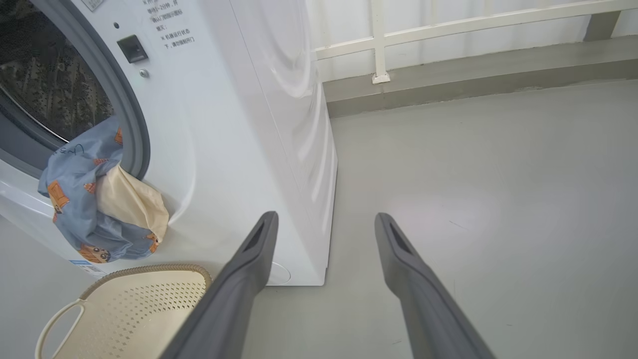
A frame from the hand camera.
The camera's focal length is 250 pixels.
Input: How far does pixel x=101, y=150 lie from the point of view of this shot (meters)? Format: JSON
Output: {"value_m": 0.359}
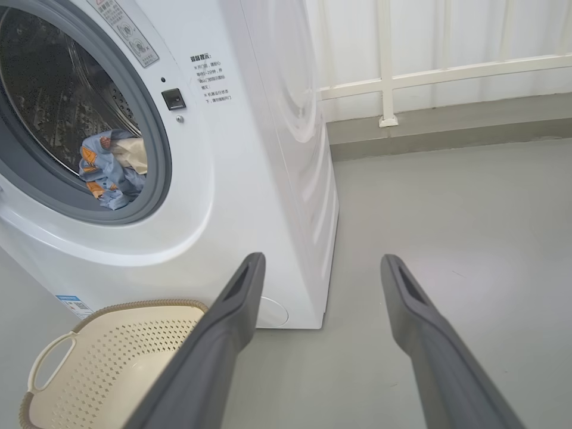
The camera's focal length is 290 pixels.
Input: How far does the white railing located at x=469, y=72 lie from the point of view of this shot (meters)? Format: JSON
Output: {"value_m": 0.895}
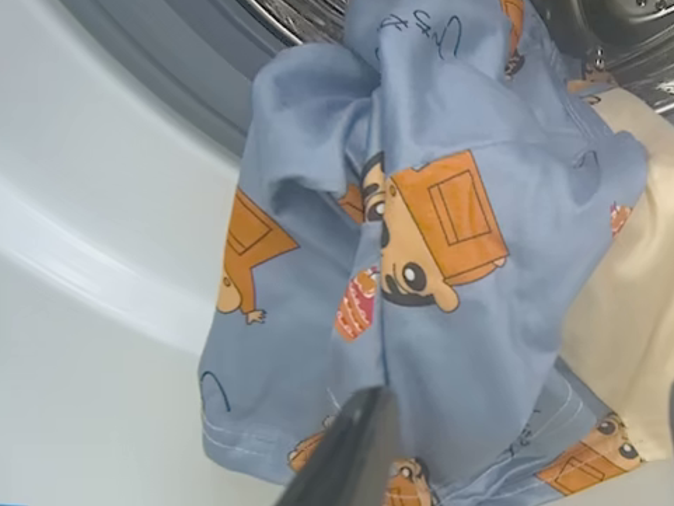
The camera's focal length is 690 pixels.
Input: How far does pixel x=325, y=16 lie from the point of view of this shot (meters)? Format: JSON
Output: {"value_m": 0.279}
